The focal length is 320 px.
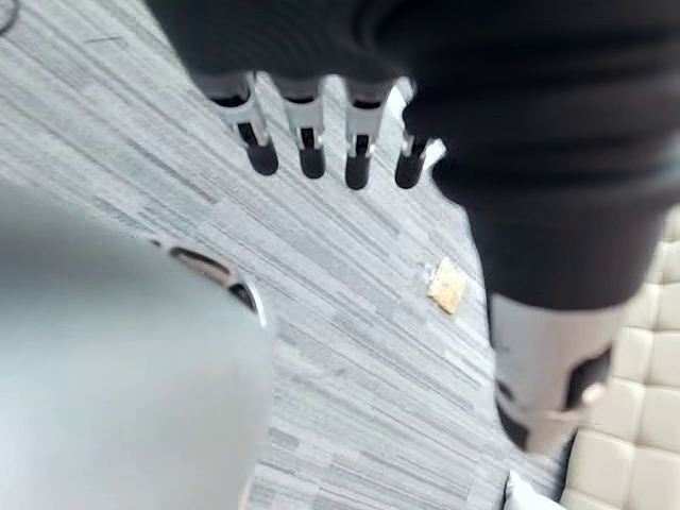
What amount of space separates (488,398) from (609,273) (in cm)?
91.3

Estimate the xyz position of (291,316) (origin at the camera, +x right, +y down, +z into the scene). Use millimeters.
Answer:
(-108, 97, 608)

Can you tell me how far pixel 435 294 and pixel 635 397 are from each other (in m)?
0.748

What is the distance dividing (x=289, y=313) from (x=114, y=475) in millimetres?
493

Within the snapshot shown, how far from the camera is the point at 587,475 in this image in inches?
37.09

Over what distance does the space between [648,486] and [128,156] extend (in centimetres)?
139.9

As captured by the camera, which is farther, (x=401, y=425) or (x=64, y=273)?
(x=401, y=425)

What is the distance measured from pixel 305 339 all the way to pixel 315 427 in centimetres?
16.7

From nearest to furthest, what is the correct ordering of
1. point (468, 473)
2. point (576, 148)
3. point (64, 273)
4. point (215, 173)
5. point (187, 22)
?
point (576, 148)
point (187, 22)
point (64, 273)
point (215, 173)
point (468, 473)

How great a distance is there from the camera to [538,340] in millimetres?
89

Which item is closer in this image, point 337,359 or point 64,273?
point 64,273

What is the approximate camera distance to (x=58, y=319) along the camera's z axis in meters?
0.119

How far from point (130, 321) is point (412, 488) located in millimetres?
767

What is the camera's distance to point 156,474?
0.126 m

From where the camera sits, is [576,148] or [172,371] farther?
[172,371]

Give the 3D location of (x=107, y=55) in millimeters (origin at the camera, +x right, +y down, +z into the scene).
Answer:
(-370, -321, 490)

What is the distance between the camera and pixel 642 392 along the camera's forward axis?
94.4 centimetres

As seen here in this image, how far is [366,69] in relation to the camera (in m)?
0.062

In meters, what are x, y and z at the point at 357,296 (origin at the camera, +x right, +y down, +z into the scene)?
(0.019, 0.067, 0.676)

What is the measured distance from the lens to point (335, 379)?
2.099 ft

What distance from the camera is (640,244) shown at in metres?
0.047

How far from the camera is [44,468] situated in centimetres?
10.0

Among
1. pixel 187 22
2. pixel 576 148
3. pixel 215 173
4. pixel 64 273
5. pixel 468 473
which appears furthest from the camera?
pixel 468 473
